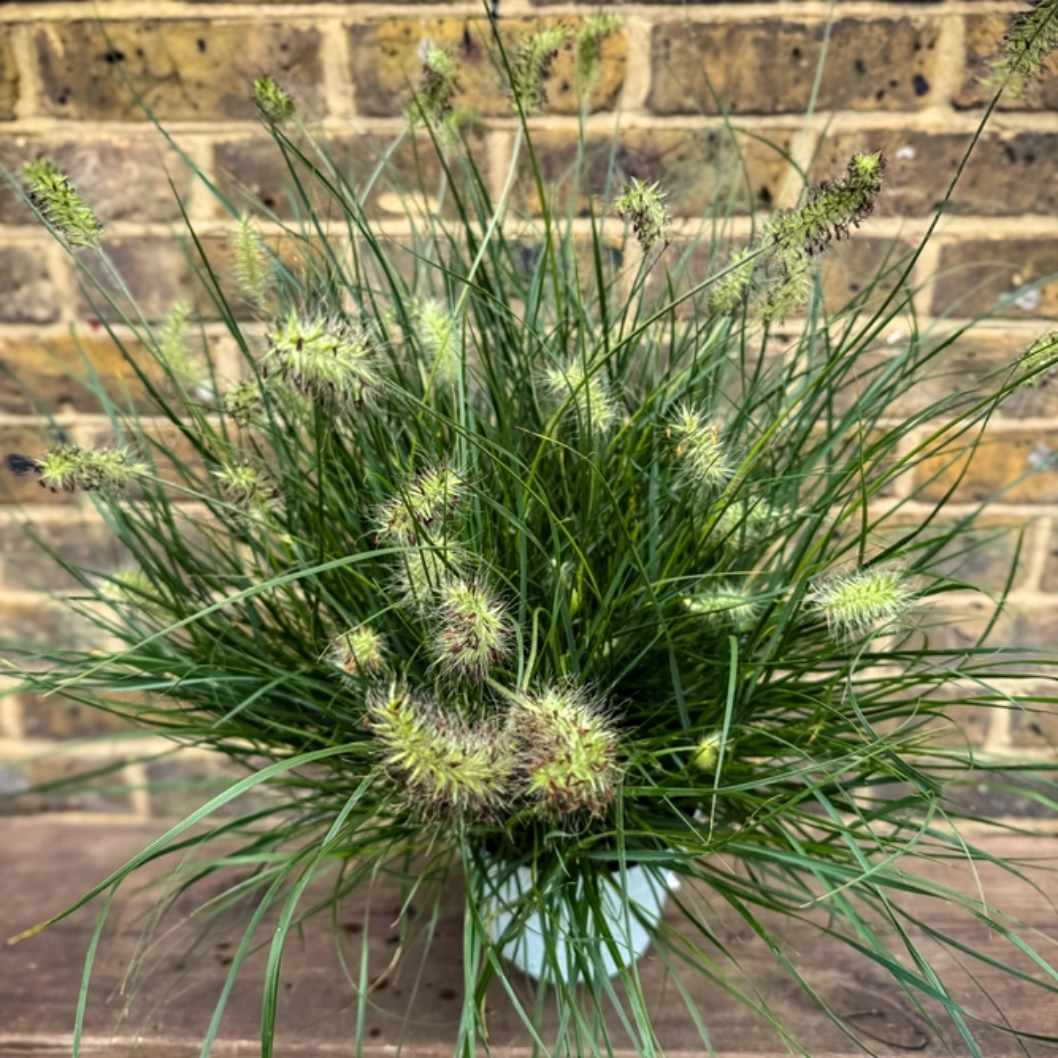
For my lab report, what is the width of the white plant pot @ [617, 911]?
The white plant pot @ [617, 911]: about 4.1 inches.
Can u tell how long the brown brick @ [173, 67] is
I'd guess 8.7 inches.
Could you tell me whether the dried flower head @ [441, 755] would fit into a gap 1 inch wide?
No.
